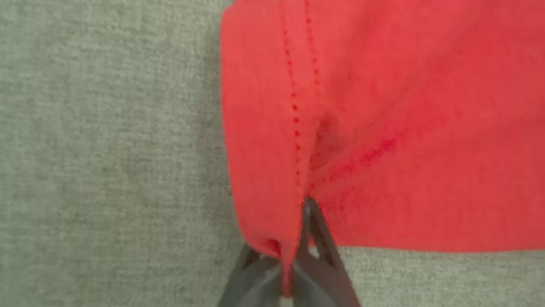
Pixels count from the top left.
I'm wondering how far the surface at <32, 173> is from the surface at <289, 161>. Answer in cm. Roughly 5.2 cm in a straight line.
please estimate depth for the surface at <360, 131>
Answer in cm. I'd estimate 9.4 cm.
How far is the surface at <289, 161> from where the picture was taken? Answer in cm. It's about 8.3 cm away.
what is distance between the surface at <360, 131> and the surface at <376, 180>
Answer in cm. About 1.4 cm, straight-line.
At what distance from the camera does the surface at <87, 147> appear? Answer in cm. Around 8.2 cm.
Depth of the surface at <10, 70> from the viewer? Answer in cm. 8.0 cm, roughly.
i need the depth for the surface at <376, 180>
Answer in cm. 9.9 cm, roughly.
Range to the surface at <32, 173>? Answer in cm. 7.9 cm from the camera.
